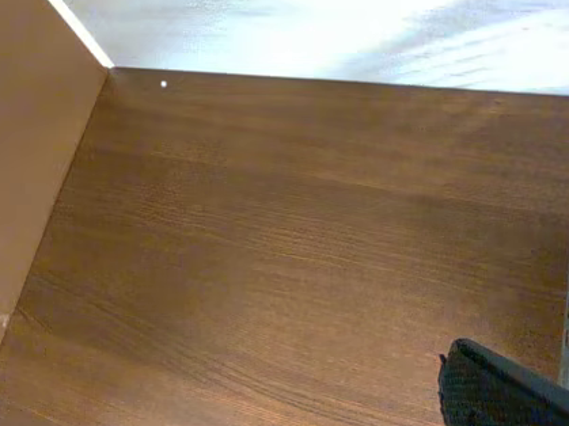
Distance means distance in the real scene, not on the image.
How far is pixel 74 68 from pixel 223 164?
276 millimetres

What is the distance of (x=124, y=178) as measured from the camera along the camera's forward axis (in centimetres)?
61.6

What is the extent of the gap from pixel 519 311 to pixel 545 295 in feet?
0.103

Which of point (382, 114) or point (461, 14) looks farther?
point (382, 114)

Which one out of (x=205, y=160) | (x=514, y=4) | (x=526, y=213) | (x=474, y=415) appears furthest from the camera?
(x=205, y=160)

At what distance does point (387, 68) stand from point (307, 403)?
41.1 cm

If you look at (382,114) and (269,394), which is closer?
(269,394)

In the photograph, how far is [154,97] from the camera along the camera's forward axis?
2.154 feet

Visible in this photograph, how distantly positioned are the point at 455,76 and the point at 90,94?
0.525 meters

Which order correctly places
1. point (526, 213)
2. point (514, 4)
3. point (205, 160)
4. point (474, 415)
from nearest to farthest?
point (474, 415)
point (514, 4)
point (526, 213)
point (205, 160)

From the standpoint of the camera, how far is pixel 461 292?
0.501 meters

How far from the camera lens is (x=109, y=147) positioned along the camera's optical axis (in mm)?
640

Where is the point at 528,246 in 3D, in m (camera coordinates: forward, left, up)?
(0.507, -0.259, -0.036)

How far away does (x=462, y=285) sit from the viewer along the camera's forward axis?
1.651ft

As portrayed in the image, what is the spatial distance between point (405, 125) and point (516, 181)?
14.0cm

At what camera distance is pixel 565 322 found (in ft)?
1.512

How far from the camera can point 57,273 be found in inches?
22.85

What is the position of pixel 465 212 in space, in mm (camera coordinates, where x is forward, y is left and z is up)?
(530, -202, 1)

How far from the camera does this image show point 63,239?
597 mm

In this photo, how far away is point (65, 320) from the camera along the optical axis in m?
0.555

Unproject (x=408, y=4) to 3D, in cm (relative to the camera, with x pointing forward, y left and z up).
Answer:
(47.0, -12.5, 21.5)

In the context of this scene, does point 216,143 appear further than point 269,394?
Yes

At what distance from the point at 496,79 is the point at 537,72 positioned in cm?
4.0
